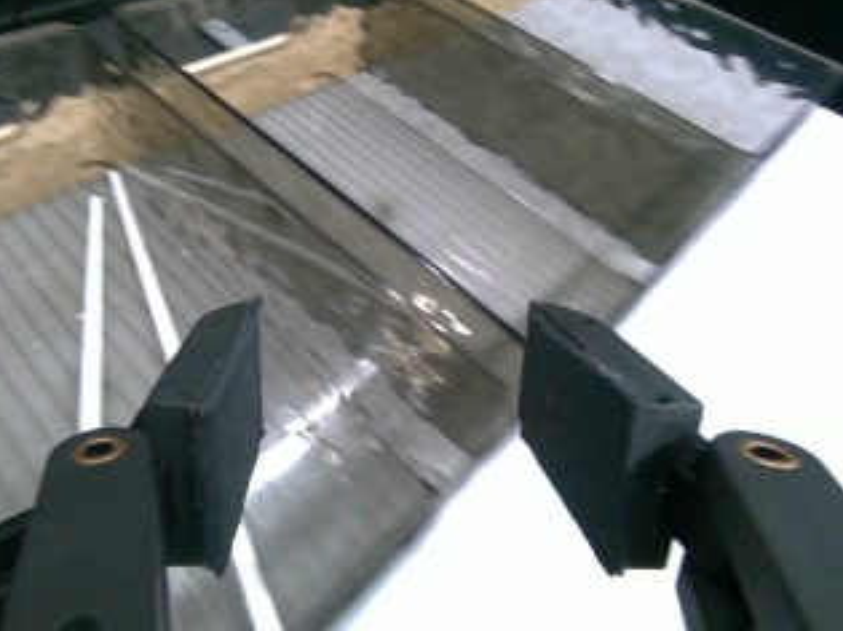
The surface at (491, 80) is 5.4 cm above the table.
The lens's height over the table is 21.6 cm.
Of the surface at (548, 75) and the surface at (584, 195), the surface at (584, 195) is lower.
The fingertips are 12.5 cm off the table.
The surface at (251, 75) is 2.0 cm above the table.
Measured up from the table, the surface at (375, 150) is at 0.0 cm.
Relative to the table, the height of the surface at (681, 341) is 0.0 cm.
